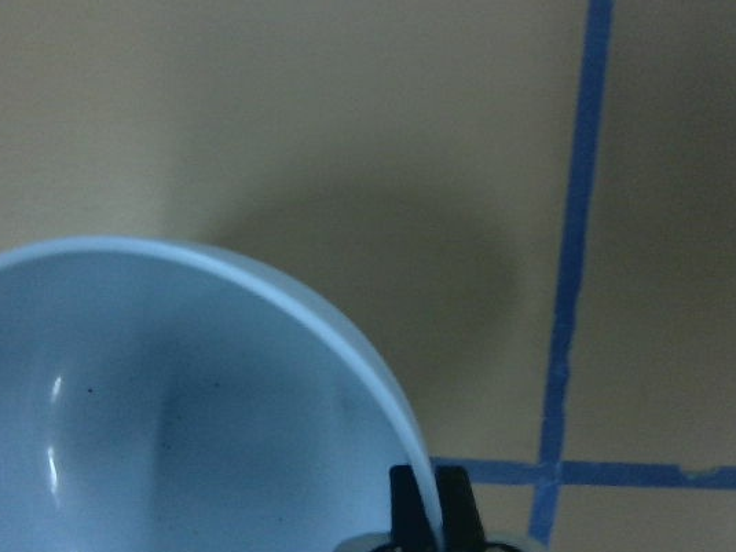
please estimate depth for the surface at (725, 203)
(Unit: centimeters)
It's about 25.1 cm away.

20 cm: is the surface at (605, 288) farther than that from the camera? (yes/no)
yes

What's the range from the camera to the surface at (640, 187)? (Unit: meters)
0.250 m, roughly.

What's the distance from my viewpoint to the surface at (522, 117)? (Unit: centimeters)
The surface at (522, 117) sits about 24.7 cm away.

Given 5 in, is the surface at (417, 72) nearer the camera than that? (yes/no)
no

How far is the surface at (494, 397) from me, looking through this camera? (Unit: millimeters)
Somewhere near 255 mm.

